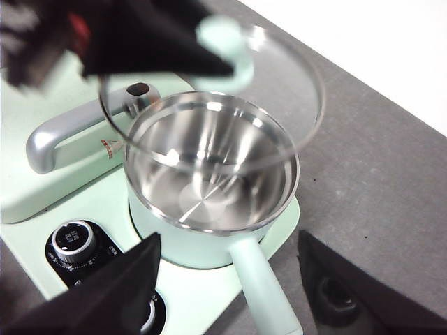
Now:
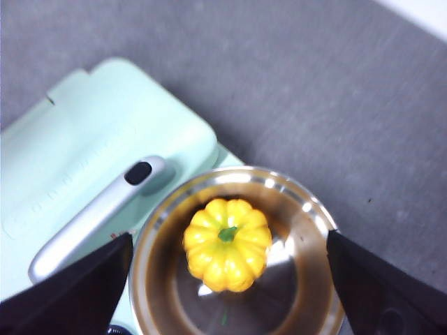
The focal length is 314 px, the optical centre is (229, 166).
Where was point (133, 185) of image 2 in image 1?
[132, 95]
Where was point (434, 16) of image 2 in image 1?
[365, 66]
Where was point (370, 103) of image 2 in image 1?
[316, 115]
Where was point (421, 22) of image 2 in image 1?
[355, 71]
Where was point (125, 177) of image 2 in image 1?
[126, 89]
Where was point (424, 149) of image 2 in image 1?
[357, 151]
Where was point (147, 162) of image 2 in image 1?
[146, 84]
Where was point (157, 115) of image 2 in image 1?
hidden
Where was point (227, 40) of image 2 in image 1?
hidden
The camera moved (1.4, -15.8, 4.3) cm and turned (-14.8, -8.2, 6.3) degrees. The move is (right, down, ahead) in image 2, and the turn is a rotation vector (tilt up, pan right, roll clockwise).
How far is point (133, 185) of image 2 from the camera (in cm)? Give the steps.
Match in image 1: (132, 95)
Lens distortion: small
Without the rotation = (132, 95) rotated by (14.8, 8.2, -6.3) degrees = (161, 17)
Parallax in y = 17 - 185 = -168 px
Pixels from centre = 17 - 166 = -149 px
Depth = (focal length * move down - pixels from centre * move ahead) / parallax = (314 * (-15.8) - (-149) * 4.3) / (-168) = (-4961.2 - (-640.7)) / (-168) = -4320.5 / (-168) = 25.7 cm
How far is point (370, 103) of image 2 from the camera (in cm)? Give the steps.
Match in image 1: (316, 115)
Lens distortion: small
Without the rotation = (316, 115) rotated by (14.8, 8.2, -6.3) degrees = (365, 7)
Parallax in y = 7 - 103 = -96 px
Pixels from centre = 7 - 166 = -159 px
Depth = (focal length * move down - pixels from centre * move ahead) / parallax = (314 * (-15.8) - (-159) * 4.3) / (-96) = (-4961.2 - (-683.7)) / (-96) = -4277.5 / (-96) = 44.6 cm
